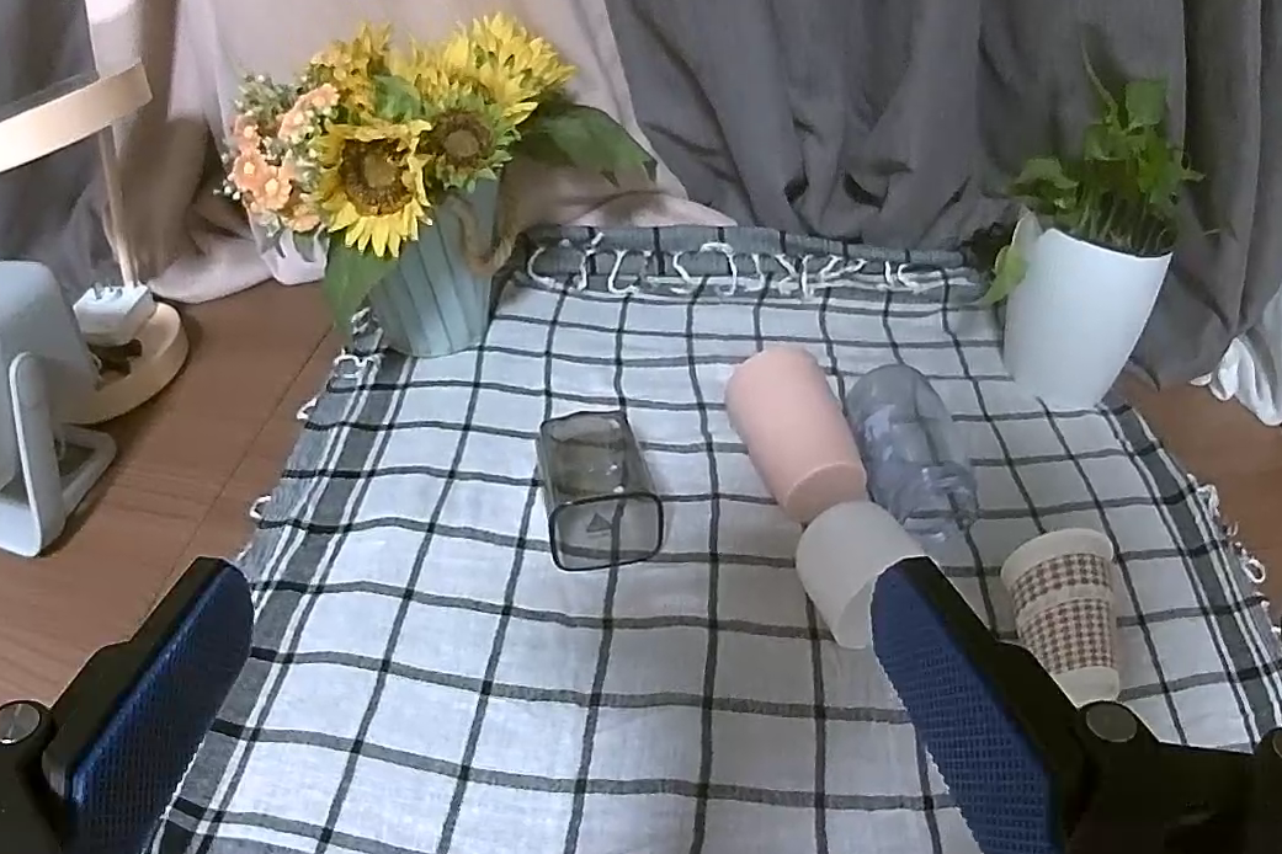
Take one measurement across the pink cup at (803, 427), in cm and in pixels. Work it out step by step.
Actual span: about 6.7 cm
Edge pixels: (748, 452), (842, 411)
Apparent span = sqrt((842 - 748)^2 + (452 - 411)^2) = 103 px
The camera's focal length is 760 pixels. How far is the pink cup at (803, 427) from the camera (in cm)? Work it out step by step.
Distance = focal length * actual span / apparent span = 760 * 6.7 / 103 = 49.4 cm
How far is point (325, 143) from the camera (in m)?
0.46
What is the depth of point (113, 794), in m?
0.06
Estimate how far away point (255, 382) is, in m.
0.64
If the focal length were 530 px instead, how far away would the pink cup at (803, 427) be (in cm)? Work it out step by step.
Distance = focal length * actual span / apparent span = 530 * 6.7 / 103 = 34.5 cm
